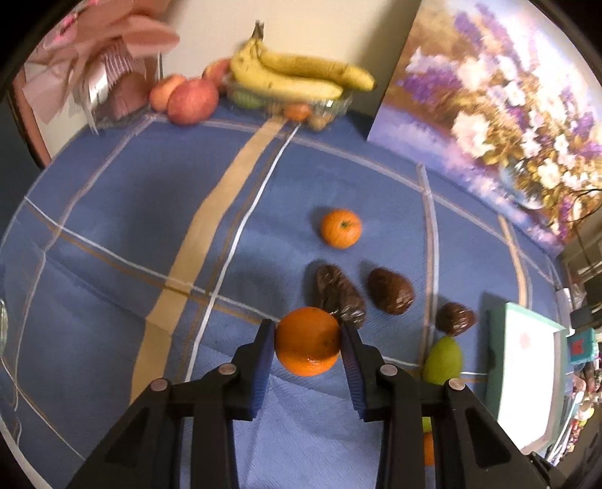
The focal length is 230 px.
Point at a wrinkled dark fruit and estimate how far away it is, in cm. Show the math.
Pixel: (339, 298)
Edge pixels: (317, 272), (361, 326)
Size in pixels = sqrt((361 - 317)**2 + (326 - 272)**2) = 70 px
Real size ~ 5.3 cm
Distance from the camera = focal length * real size / size in pixels = 230 * 5.3 / 70 = 17.4 cm
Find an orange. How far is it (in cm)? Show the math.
Pixel: (341, 226)
Edge pixels: (320, 228), (361, 228)
Size in pixels = 361 - 320 = 41 px
Real size ~ 3.5 cm
Distance from the camera = focal length * real size / size in pixels = 230 * 3.5 / 41 = 19.6 cm
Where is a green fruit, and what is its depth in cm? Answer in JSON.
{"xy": [444, 362], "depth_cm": 15.0}
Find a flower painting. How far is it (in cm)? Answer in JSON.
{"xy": [471, 116], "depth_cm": 21.7}
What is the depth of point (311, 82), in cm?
23.9
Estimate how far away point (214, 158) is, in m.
0.228
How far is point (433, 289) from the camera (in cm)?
20.9
